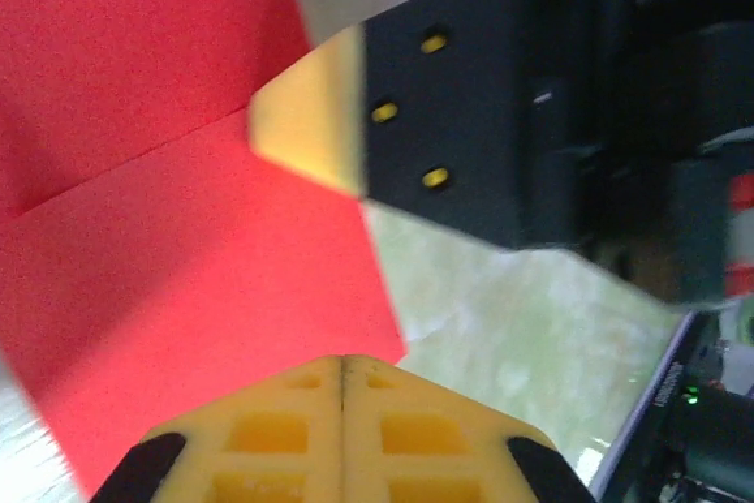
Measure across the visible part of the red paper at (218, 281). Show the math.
Actual span ≈ 9.6 cm
Endpoints: (18, 374), (359, 216)
Span in pixels = √((359 − 18)² + (374 − 216)²) = 376 px
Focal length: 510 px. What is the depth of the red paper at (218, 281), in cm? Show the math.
Distance from the camera = focal length × actual span / span in pixels = 510 × 9.6 / 376 = 13.0 cm
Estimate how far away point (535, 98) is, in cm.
10.2
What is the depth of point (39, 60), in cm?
10.2
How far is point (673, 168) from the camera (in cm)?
7.7
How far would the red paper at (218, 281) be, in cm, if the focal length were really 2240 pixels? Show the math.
Distance from the camera = focal length × actual span / span in pixels = 2240 × 9.6 / 376 = 57.2 cm
